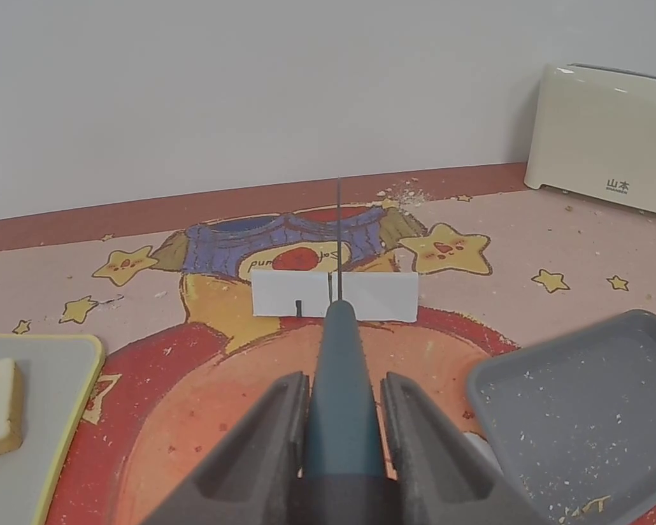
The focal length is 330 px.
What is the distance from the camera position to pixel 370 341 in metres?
0.21

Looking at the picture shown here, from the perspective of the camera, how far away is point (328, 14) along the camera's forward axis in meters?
0.32

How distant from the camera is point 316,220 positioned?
0.35 meters

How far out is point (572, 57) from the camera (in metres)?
0.35

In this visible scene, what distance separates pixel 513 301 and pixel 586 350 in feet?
0.21

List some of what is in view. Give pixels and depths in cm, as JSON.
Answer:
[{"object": "grey tray", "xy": [602, 407], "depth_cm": 14.4}]

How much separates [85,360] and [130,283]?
9.0 cm

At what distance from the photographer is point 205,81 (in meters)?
0.35

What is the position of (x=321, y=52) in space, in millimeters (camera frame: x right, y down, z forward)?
(-10, -248, 343)

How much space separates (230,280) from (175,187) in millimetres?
229

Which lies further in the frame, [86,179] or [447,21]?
[86,179]

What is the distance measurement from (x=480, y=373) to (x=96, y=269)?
34.3 centimetres

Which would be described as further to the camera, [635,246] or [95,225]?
[95,225]

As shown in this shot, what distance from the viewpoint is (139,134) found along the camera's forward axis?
0.38 meters

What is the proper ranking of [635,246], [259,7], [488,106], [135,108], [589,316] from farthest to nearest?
[488,106] > [135,108] > [259,7] > [635,246] > [589,316]

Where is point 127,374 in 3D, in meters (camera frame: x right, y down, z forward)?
(-0.132, 0.077, 0.198)

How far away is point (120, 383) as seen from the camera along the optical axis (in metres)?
0.19

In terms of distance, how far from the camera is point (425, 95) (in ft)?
1.25
